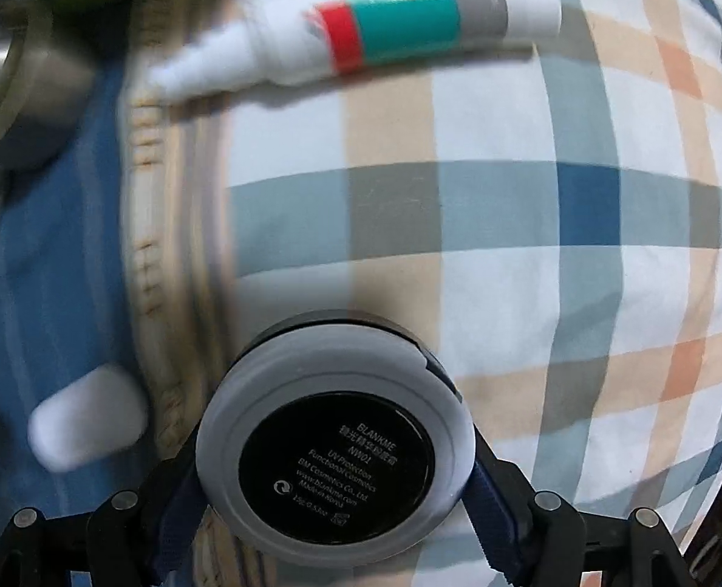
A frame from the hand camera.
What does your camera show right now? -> My gripper is holding a round cosmetic container with a black label over a plaid cloth, with a white tube-like item with red and green bands and a small white object nearby.
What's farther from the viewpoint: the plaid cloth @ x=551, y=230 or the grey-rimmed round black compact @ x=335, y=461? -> The plaid cloth
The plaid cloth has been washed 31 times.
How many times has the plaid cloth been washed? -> 31 times
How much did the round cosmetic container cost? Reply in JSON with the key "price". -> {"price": "can't tell from the photo"}
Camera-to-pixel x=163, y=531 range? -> 2.4 inches
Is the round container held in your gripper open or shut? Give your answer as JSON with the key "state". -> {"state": "shut"}
